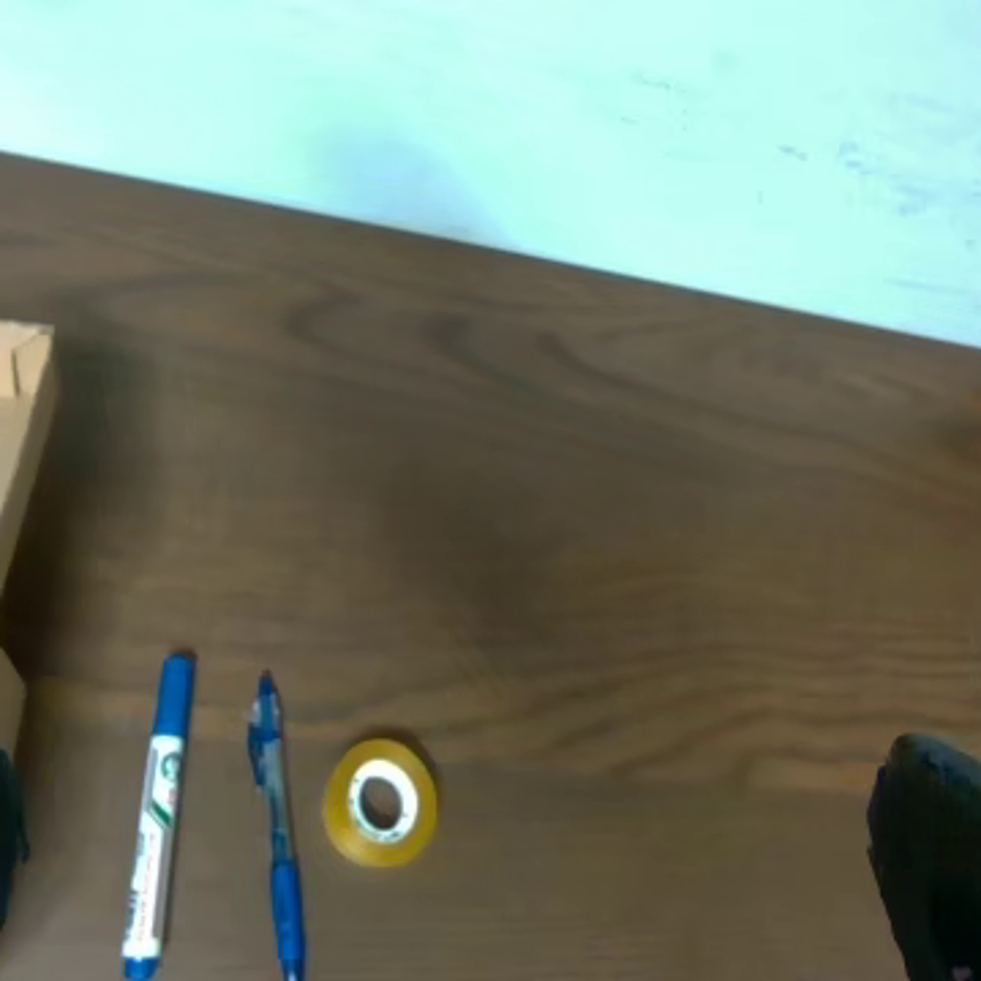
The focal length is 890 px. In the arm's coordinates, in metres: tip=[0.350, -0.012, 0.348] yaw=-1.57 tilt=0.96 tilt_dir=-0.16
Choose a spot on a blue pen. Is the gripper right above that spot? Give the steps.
Blue pen: at (148, 876)
Where the gripper would land: (260, 941)
Gap right in the image ~ -0.052 m
Gap up in the image ~ 0.024 m
Image right, in the arm's axes = (cos(yaw), sin(yaw)) = (cos(-1.57), sin(-1.57)) = (0.001, -1.000)
Image up, in the arm's axes = (-sin(yaw), cos(yaw)) = (1.000, 0.001)
Move = gap right * image right + gap up * image up = -0.052 * (0.001, -1.000) + 0.024 * (1.000, 0.001) = (0.024, 0.052) m
Goal = tip + move = (0.350, -0.012) + (0.024, 0.052) = (0.374, 0.040) m
Distance to move = sqrt(0.024**2 + 0.052**2) = 0.057 m
Lined up (within 0.02 m)? 0.057 >= 0.02, so no
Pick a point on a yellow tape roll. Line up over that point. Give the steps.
Yellow tape roll: at (377, 843)
Where the gripper would land: (260, 941)
Gap right in the image ~ 0.049 m
Gap up in the image ~ 0.042 m
Image right, in the arm's axes = (cos(yaw), sin(yaw)) = (cos(-1.57), sin(-1.57)) = (0.001, -1.000)
Image up, in the arm's axes = (-sin(yaw), cos(yaw)) = (1.000, 0.001)
Move = gap right * image right + gap up * image up = 0.049 * (0.001, -1.000) + 0.042 * (1.000, 0.001) = (0.042, -0.049) m
Goal = tip + move = (0.350, -0.012) + (0.042, -0.049) = (0.392, -0.061) m
Distance to move = sqrt(0.042**2 + (-0.049)**2) = 0.065 m
Lined up already (within 0.02 m)? 0.065 >= 0.02, so no
